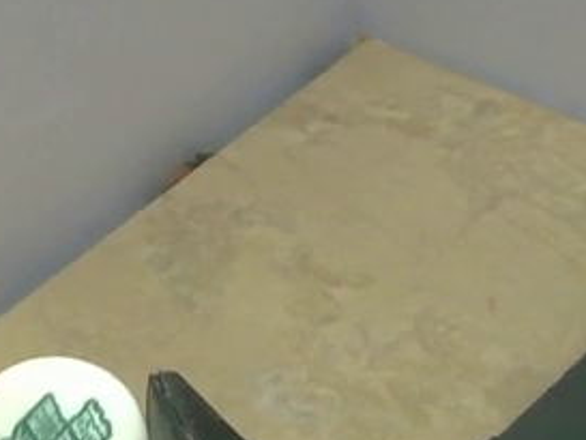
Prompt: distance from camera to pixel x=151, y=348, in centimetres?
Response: 71.0 cm.

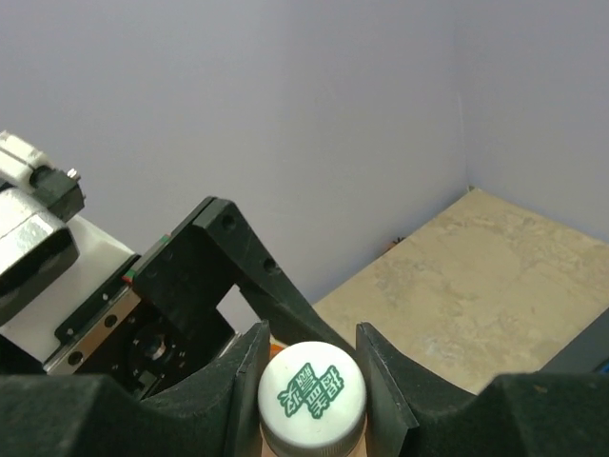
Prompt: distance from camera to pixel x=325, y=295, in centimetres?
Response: 79.2 cm.

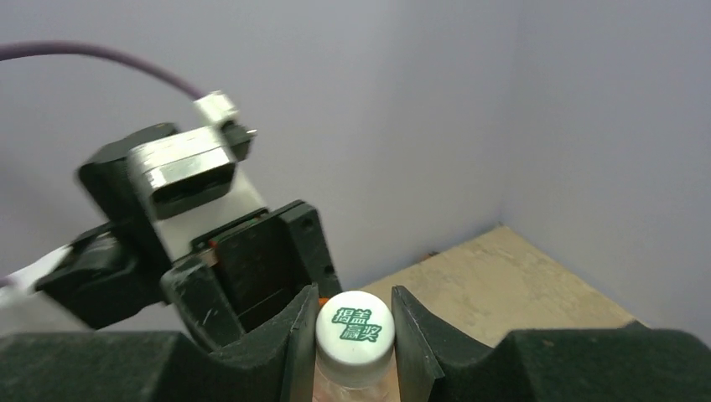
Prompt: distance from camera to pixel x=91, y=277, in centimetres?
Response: 25.2 cm.

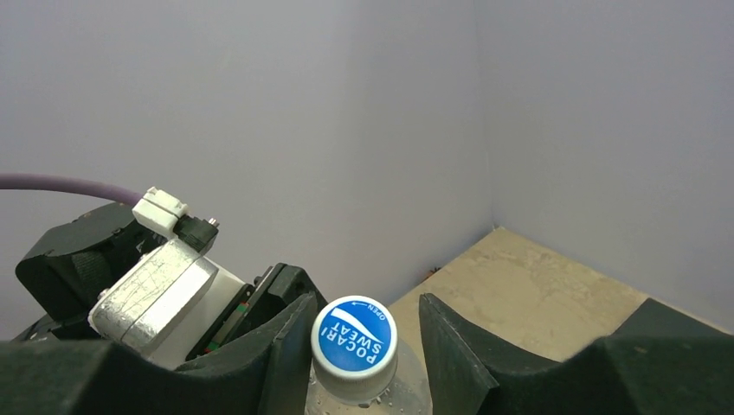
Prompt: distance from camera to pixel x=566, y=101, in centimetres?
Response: 66.6 cm.

